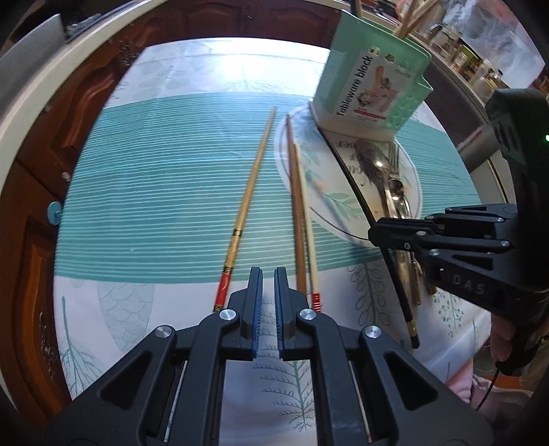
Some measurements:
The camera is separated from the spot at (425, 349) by 5.9 inches.
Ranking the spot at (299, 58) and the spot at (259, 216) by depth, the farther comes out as the spot at (299, 58).
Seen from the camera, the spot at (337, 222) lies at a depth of 7.3 inches.
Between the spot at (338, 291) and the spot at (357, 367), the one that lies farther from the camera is the spot at (338, 291).
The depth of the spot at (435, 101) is 25.2 inches.
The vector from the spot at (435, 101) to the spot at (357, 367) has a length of 43.6 inches.
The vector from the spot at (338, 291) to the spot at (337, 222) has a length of 2.4 inches.
